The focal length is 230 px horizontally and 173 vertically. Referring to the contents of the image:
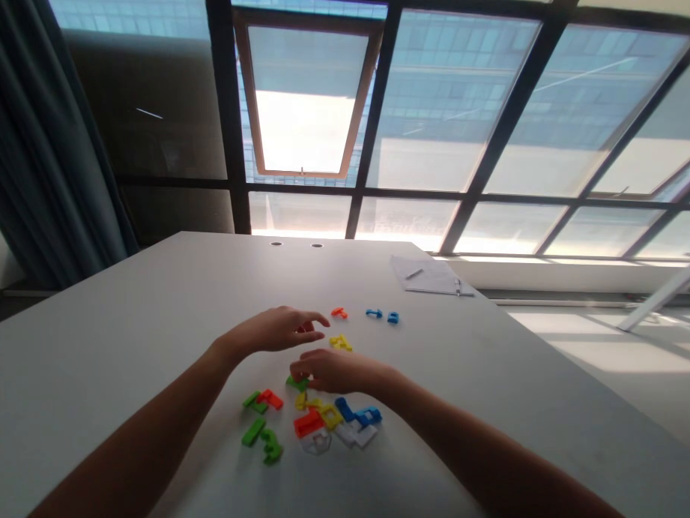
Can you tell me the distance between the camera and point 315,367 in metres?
0.339

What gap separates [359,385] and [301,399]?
11.9 centimetres

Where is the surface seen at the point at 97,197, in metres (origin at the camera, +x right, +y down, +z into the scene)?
(-1.501, -0.497, 1.222)

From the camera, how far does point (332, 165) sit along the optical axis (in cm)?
192.4

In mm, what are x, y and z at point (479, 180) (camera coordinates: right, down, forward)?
(886, -702, 1745)

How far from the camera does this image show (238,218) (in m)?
1.628

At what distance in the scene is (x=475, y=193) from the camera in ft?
5.825

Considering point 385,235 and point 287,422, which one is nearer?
point 287,422

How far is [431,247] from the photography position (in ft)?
6.563

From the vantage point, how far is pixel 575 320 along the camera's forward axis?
2.075 m

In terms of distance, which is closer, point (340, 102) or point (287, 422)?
point (287, 422)

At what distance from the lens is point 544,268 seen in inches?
82.43

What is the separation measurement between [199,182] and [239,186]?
379 mm

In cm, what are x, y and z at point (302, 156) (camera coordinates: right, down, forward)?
(-33.9, -106.1, 181.4)

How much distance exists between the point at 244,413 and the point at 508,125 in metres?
2.087

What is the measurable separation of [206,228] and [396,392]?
1841 millimetres

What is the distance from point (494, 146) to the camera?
1590 millimetres

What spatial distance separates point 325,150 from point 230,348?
1.966 metres

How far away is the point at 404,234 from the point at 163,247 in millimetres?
1561

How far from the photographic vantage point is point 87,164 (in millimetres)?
1131
